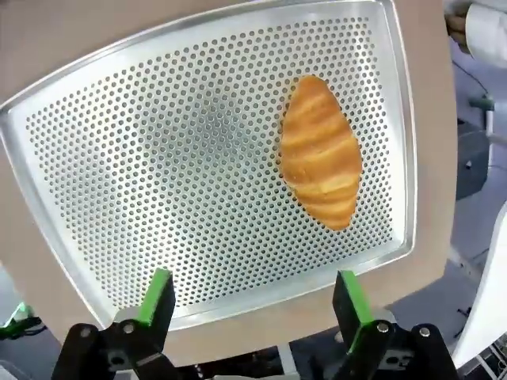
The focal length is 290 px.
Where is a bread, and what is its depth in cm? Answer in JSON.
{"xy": [321, 151], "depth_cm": 22.3}
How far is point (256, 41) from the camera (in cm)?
22.3
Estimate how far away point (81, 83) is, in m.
0.210
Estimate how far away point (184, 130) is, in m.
0.243
